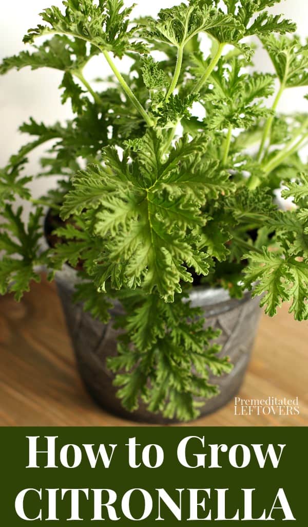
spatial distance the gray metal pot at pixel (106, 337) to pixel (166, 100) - 23.9 cm
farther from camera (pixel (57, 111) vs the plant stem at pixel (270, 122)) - pixel (57, 111)
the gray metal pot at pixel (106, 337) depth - 73.0 cm
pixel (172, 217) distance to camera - 54.8 cm
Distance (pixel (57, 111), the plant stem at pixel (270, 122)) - 26.6 cm
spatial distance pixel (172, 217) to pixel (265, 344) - 38.1 cm
